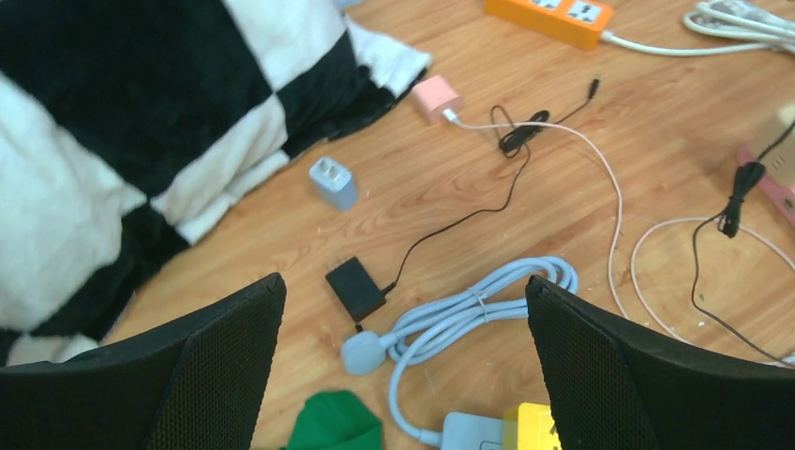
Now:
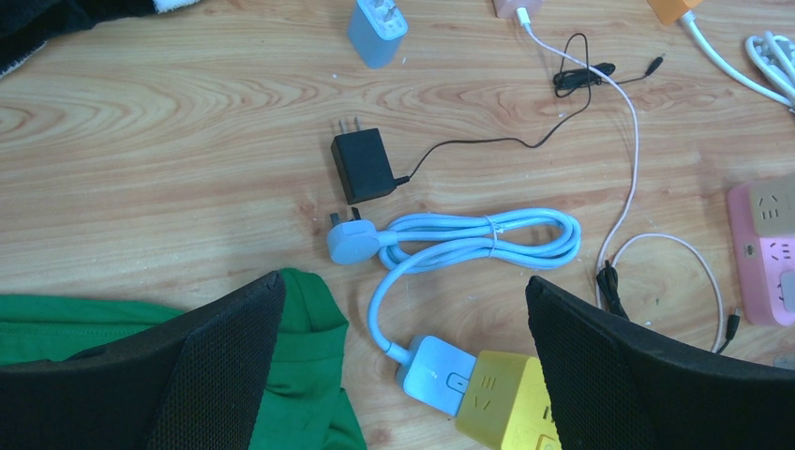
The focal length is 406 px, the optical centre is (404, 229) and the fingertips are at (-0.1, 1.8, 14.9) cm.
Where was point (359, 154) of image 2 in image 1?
[346, 282]
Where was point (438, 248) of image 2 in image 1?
[430, 332]
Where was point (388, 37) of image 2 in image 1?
[338, 188]
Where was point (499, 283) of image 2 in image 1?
[513, 341]
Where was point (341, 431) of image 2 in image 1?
out of view
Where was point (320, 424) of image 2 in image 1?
out of view
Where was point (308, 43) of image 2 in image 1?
[295, 215]
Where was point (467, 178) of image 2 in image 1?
[450, 261]
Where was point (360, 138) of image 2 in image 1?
[344, 269]
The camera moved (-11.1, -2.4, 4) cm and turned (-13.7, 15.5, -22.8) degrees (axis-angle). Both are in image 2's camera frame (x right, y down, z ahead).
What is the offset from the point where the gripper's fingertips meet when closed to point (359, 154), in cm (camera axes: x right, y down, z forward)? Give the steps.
Same point in image 1: (346, 282)
Lens distortion: small
With the camera's turn undone = (346, 282) rotated by (13.7, -15.5, 22.8) degrees = (230, 135)
Disparity in x = 230 - 359 = -129 px
Pixels from centre = 230 - 404 = -174 px
Depth = (focal length × move right - pixels from centre × move ahead) / disparity = (406 × (-11.1) - (-174) × 4) / (-129) = (-4506.6 - (-696)) / (-129) = -3810.6 / (-129) = 29.5 cm
Right of the camera = (x - centre x) × depth / focal length = (359 - 404) × 29.5 / 406 = -3.3 cm
Down from the camera = (y - centre y) × depth / focal length = (154 - 229) × 29.5 / 406 = -5.4 cm
Offset = (right, down, depth) - fingertips = (-3.3, -5.4, 29.5) - (-0.1, 1.8, 14.9) = (-3.2, -7.2, 14.6) cm
Would closing now pinch that exact spot? no
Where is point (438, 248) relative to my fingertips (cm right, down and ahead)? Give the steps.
Same point in image 1: (430, 332)
Lens distortion: small
With the camera's turn undone = (430, 332) rotated by (13.7, -15.5, 22.8) degrees = (299, 216)
Disparity in x = 299 - 438 = -139 px
Pixels from centre = 299 - 404 = -105 px
Depth = (focal length × move right - pixels from centre × move ahead) / disparity = (406 × (-11.1) - (-105) × 4) / (-139) = (-4506.6 - (-420)) / (-139) = -4086.6 / (-139) = 29.4 cm
Right of the camera = (x - centre x) × depth / focal length = (438 - 404) × 29.4 / 406 = 2.5 cm
Down from the camera = (y - centre y) × depth / focal length = (248 - 229) × 29.4 / 406 = 1.4 cm
Offset = (right, down, depth) - fingertips = (2.5, 1.4, 29.4) - (-0.1, 1.8, 14.9) = (2.6, -0.4, 14.5) cm
Would closing now pinch that exact spot? no
